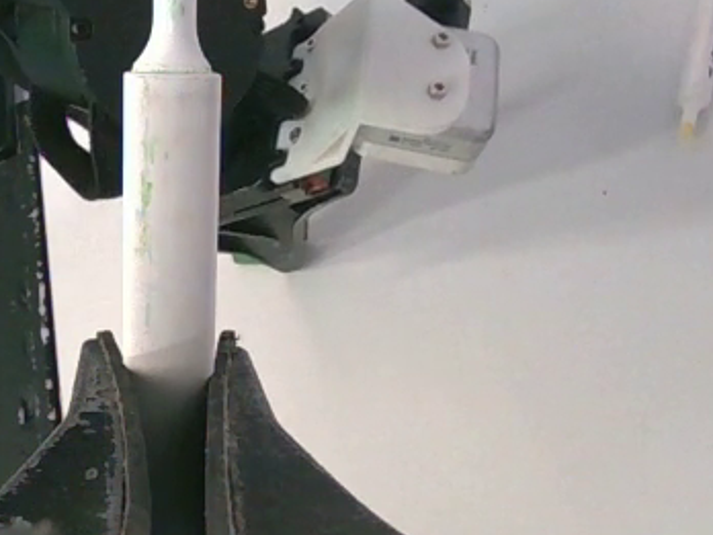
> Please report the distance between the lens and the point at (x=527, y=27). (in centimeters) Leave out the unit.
46.1
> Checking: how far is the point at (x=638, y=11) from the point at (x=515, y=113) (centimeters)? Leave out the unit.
7.5
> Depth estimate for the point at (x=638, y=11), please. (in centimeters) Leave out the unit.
44.8
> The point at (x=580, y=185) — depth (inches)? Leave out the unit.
16.3
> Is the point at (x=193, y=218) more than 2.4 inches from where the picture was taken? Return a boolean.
True
